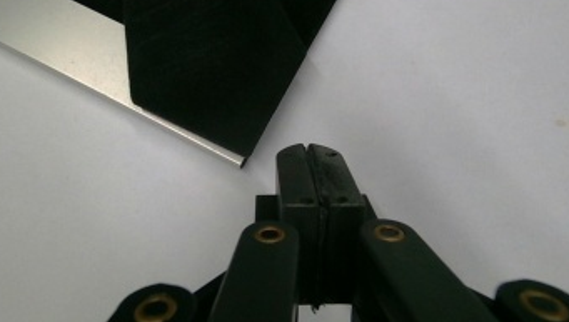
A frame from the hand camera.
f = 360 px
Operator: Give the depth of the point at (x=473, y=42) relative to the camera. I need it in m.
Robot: 0.153 m
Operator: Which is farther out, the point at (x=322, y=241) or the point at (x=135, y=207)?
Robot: the point at (x=135, y=207)
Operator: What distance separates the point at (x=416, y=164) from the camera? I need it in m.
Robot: 0.138 m
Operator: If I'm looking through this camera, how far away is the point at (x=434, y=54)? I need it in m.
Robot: 0.150 m
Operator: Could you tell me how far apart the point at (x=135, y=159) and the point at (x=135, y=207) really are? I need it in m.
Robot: 0.018 m
